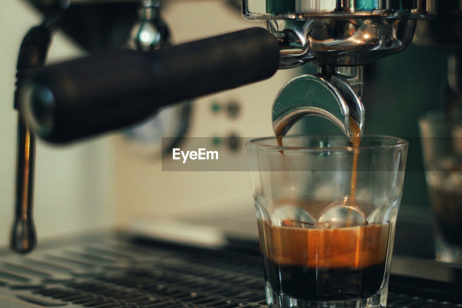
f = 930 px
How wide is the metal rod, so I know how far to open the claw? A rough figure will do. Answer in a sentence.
The physical width of the metal rod comes out to 1 centimetre.
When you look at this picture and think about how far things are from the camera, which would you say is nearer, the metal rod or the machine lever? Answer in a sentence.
Of the two, the metal rod and the machine lever, the one nearest the camera is the machine lever.
